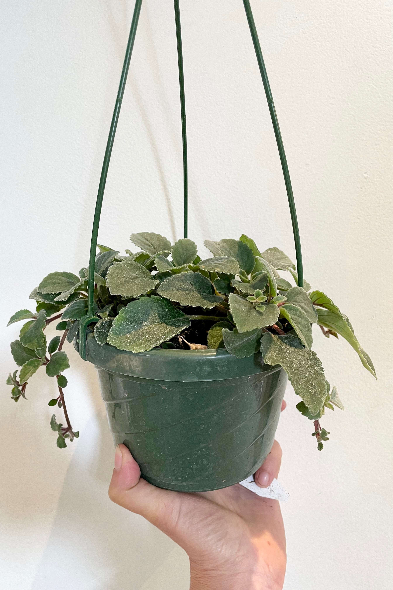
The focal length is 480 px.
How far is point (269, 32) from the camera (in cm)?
51.3
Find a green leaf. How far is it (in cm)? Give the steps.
Position in the image: (146, 324)
Opposite edges: (108, 337), (182, 312)
Apparent span = √((182 − 108)² + (337 − 312)²) = 78 px
Real span ≈ 5.4 cm
Depth = focal length × real span ÷ apparent span = 480 × 5.4 ÷ 78 = 33.2 cm
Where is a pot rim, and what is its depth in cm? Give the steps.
Position in the image: (174, 362)
Opposite edges: (73, 344), (279, 369)
Apparent span = √((279 − 73)² + (369 − 344)²) = 208 px
Real span ≈ 13.9 cm
Depth = focal length × real span ÷ apparent span = 480 × 13.9 ÷ 208 = 32.1 cm
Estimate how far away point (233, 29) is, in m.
0.512
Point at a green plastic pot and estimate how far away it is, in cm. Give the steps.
Position in the image: (190, 413)
Opposite edges: (75, 345), (273, 436)
Apparent span = √((273 − 75)² + (436 − 345)²) = 218 px
Real span ≈ 16.3 cm
Depth = focal length × real span ÷ apparent span = 480 × 16.3 ÷ 218 = 35.9 cm
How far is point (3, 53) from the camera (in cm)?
50.7
